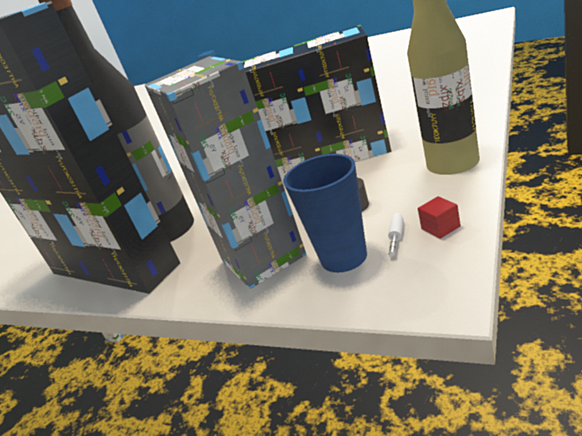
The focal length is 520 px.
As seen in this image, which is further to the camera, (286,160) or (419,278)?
(286,160)

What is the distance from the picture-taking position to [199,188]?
0.48m

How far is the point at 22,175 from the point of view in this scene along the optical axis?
1.787 feet

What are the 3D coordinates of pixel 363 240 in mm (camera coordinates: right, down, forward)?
(68, 22, 490)

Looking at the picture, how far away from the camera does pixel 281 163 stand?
0.68 m

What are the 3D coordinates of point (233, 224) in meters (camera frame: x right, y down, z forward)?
(-0.054, 0.006, 0.479)

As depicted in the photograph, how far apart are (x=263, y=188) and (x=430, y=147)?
214 millimetres

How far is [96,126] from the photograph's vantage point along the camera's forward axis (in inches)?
19.33

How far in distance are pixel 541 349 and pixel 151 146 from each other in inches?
49.82

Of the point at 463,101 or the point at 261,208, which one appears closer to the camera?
the point at 261,208

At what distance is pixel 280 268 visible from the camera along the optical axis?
1.717 ft

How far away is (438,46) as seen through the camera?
1.691 ft

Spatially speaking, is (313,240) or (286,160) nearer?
(313,240)

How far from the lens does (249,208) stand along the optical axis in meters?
0.48

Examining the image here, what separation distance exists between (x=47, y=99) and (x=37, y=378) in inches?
71.56

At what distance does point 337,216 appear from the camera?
455 millimetres

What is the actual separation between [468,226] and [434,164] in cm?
11.6

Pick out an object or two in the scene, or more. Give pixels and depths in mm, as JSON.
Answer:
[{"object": "cube", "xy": [439, 217], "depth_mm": 483}, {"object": "plug", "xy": [395, 233], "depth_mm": 506}, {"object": "box", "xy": [229, 166], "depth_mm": 458}]
